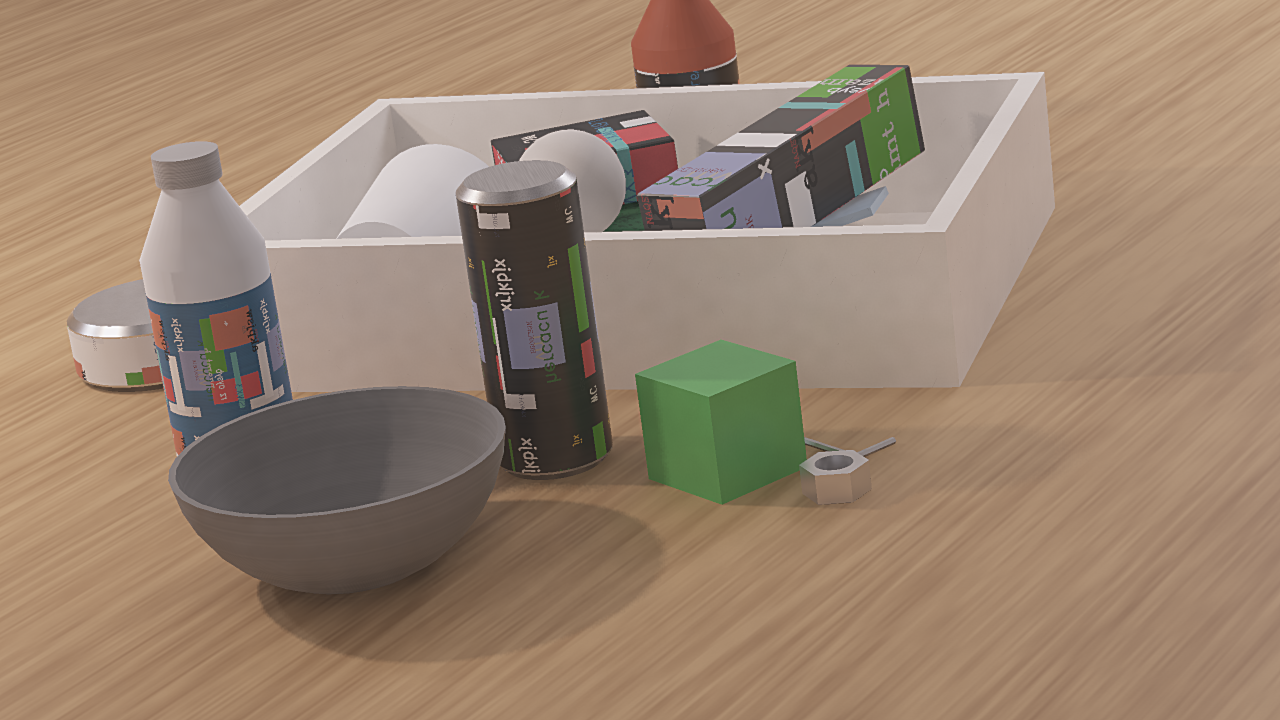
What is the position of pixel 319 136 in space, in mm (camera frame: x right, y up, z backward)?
(-206, 144, -1922)

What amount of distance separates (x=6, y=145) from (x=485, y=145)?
474 millimetres

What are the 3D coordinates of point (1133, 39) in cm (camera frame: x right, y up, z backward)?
(31.4, 20.4, -189.8)

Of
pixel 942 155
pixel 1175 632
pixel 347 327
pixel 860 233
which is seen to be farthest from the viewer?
pixel 942 155

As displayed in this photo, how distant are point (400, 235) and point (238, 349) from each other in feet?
0.53

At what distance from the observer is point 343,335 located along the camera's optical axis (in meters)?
1.45

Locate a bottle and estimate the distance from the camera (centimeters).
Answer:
[209, 298], 132.3 centimeters

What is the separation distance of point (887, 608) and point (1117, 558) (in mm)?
95

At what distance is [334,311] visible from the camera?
1.45 m

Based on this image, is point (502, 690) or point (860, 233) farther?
point (860, 233)

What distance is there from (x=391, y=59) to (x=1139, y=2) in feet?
1.70

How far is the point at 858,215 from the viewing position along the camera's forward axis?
1469 mm

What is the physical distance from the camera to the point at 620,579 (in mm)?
1211

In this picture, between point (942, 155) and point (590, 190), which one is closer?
point (590, 190)

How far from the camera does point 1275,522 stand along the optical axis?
1.18 metres

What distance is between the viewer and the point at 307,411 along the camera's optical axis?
1.30m

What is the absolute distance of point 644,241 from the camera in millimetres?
1385

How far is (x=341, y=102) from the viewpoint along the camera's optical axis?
1997 millimetres

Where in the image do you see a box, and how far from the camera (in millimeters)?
(796, 157), 1463 millimeters
